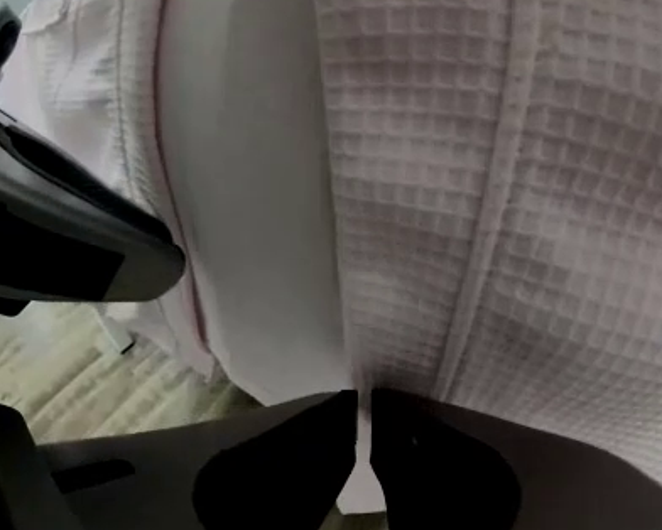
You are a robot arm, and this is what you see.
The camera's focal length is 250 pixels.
> How far does the camera sit from the spot at pixel <179, 267>? Roughly is fine.
Along the camera's viewing axis, the spot at pixel <179, 267> is 94 mm out.
> Distance of the spot at pixel <144, 291> from the lens? Roughly is fine.
The depth of the spot at pixel <144, 291> is 89 mm.
> Work out whether the spot at pixel <149, 289> or the spot at pixel <225, 387> is the more distant one.
For the spot at pixel <149, 289> versus the spot at pixel <225, 387>, the deeper object is the spot at pixel <225, 387>.
> Please tell me the depth of the spot at pixel <151, 409> as seen from the camera. Roughly is fine.
The range from the camera to the spot at pixel <151, 409> is 543 mm.
